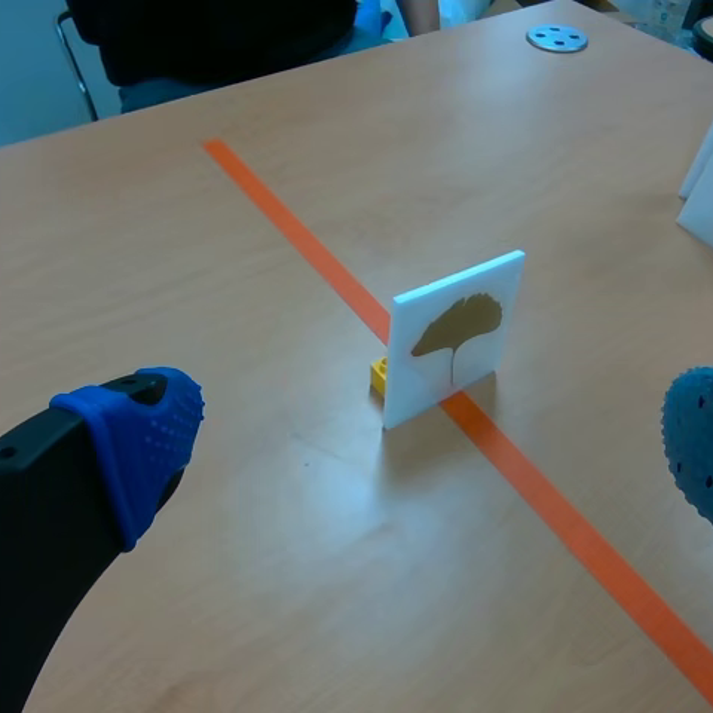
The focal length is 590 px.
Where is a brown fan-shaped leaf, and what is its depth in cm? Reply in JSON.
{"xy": [476, 315], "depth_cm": 33.4}
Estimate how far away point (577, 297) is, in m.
0.442
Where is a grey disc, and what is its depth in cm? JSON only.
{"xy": [554, 37], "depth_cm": 74.1}
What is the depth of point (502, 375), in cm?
39.2
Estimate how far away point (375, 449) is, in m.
0.352
